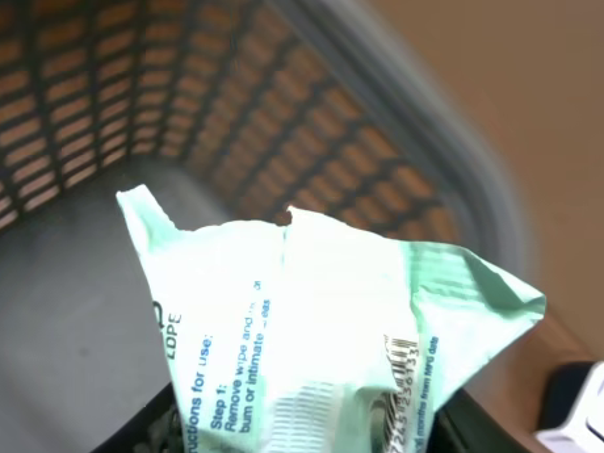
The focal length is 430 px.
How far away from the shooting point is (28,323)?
0.337 meters

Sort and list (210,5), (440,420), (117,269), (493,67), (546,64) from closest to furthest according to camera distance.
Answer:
(440,420), (210,5), (117,269), (546,64), (493,67)

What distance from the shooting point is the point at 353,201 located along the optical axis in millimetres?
346

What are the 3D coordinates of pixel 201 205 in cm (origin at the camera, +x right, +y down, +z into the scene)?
(-10.0, -2.1, 42.8)

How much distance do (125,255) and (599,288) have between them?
59.1 cm

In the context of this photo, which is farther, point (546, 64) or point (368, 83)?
point (546, 64)

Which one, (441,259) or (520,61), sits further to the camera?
(520,61)

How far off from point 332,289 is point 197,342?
0.080 ft

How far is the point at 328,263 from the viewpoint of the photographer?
0.079 m

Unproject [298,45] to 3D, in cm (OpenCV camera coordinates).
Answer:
(-0.2, -11.7, 27.5)

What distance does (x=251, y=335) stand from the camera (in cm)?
7.1

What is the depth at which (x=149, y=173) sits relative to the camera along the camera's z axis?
0.416 metres

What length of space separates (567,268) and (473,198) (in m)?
0.391

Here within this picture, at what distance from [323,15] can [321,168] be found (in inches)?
4.58

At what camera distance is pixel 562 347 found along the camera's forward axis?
2.048 feet

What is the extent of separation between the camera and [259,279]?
7.6 cm

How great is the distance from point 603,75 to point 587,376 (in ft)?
1.200

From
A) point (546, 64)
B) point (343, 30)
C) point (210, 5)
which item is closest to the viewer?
point (343, 30)

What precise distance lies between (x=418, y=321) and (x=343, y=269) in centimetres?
1.6

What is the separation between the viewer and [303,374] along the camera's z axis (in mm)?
69

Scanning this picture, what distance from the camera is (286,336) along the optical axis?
71mm

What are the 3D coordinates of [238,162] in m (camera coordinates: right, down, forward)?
(-0.059, -0.060, 0.398)

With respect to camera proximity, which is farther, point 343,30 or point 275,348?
point 343,30
